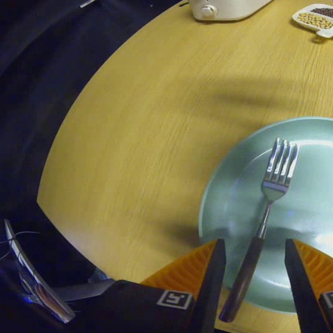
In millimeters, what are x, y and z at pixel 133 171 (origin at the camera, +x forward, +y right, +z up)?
(266, -44, -7)

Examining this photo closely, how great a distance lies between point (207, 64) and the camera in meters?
0.263

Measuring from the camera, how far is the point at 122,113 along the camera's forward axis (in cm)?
31.8

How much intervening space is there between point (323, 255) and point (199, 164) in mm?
159

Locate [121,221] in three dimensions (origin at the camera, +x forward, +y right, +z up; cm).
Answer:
(25.9, -6.6, -8.0)

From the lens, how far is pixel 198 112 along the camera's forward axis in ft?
0.789

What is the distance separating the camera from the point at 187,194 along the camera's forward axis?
21.6 centimetres

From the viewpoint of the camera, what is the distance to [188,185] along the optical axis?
0.218 meters

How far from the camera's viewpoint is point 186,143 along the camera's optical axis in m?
0.235

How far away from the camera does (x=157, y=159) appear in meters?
0.250

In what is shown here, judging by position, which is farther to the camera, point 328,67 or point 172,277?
point 328,67

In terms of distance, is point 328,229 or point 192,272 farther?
point 328,229

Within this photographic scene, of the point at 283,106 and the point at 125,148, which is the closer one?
the point at 283,106

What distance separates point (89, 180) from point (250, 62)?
0.312 meters

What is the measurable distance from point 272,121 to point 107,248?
290 millimetres

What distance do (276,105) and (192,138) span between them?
4.15 inches

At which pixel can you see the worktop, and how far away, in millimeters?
[135, 140], 280 millimeters

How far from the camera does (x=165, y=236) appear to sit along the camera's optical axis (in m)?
0.218

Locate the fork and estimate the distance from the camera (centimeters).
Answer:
(262, 225), 15.2 centimeters
